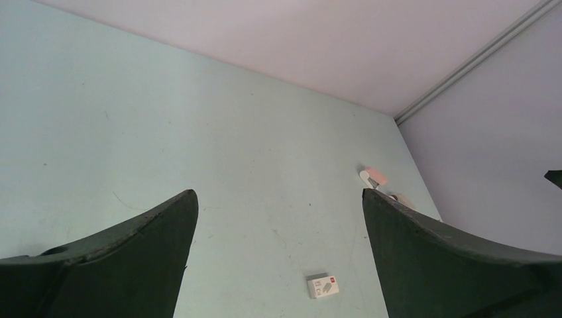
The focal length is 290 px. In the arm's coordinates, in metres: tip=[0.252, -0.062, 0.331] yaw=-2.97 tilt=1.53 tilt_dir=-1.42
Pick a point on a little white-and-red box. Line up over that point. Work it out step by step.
Little white-and-red box: at (323, 287)
Going straight down, the gripper lands at: (158, 301)
Offset right in the image: about 0.270 m
Offset up in the image: about 0.045 m
Image right, in the arm's axes = (cos(yaw), sin(yaw)) = (cos(-2.97), sin(-2.97)) = (-0.985, -0.171)
Image up, in the arm's axes = (-sin(yaw), cos(yaw)) = (0.171, -0.985)
Move = offset right * image right + offset up * image up = 0.270 * (-0.985, -0.171) + 0.045 * (0.171, -0.985) = (-0.258, -0.090) m
New position = tip + move = (0.252, -0.062) + (-0.258, -0.090) = (-0.006, -0.152) m
Distance to move = sqrt((-0.258)^2 + (-0.090)^2) = 0.273 m
Already lined up (within 0.02 m)? 0.273 >= 0.02, so no
